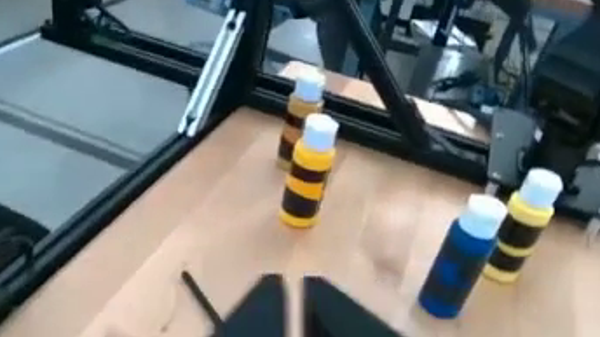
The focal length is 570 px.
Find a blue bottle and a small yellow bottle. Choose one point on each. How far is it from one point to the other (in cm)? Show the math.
Blue bottle: pixel (470, 240), depth ≈ 39.9 cm
Small yellow bottle: pixel (314, 149), depth ≈ 45.9 cm
Gap across the image ≈ 12.4 cm
Depth gap = 45.9 - 39.9 = 6.0 cm
Total distance = √(gap across the image² + depth gap²) = √(12.4² + 6.0²) = 13.8 cm
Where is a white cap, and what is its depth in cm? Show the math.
Position in the image: (485, 210)
Edges: (472, 236), (491, 198)
Size in the image = √((491 - 472)² + (236 - 198)²) = 42 px
Actual size ≈ 2.9 cm
Depth = focal length × actual size / size in the image = 570 × 2.9 / 42 = 39.4 cm
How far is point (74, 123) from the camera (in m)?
2.19
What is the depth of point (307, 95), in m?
0.54
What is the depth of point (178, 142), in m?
0.59
